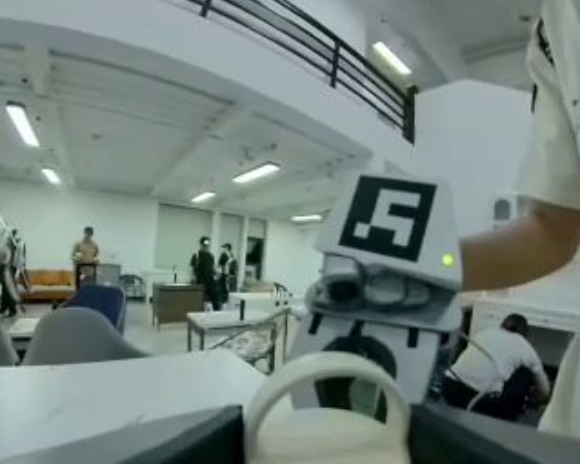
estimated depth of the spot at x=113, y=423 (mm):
294
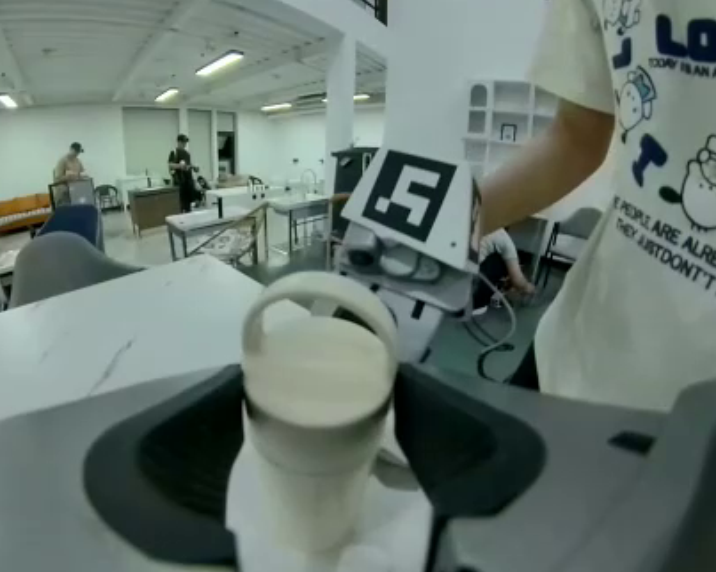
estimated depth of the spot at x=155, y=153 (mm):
4059
